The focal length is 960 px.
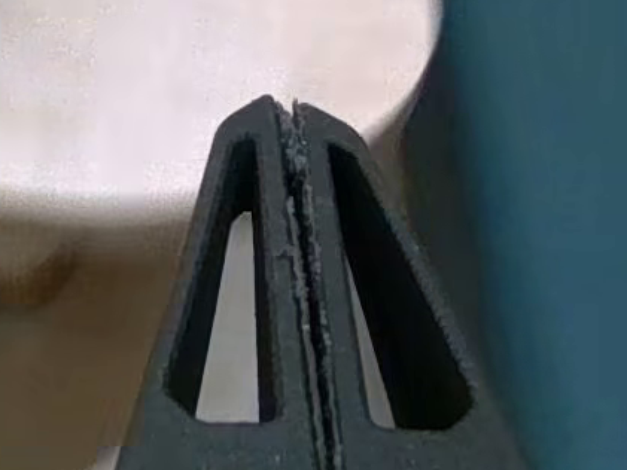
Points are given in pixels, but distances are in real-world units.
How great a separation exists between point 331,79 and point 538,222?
428mm

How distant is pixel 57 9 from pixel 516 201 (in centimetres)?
48.9

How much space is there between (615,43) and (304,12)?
61.9 cm

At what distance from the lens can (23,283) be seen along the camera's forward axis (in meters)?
1.106

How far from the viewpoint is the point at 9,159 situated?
33.6cm

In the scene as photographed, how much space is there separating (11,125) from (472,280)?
1.686 ft

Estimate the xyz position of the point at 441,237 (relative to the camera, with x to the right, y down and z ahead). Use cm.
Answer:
(11.2, 0.1, 89.2)

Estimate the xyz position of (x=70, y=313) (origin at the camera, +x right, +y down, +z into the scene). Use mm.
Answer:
(-294, 94, 1129)

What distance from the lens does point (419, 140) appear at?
1019mm

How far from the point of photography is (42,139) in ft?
1.132

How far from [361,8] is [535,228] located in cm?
39.3

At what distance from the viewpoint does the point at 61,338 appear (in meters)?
1.106

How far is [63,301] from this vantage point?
3.727 ft

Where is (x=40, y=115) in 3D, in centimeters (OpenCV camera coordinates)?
(-10.4, -4.5, 35.3)

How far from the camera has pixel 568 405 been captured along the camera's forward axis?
2.211 ft

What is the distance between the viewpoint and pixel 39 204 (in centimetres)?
32.7

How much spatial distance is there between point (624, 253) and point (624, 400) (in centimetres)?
13.7

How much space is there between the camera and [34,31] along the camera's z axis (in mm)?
385
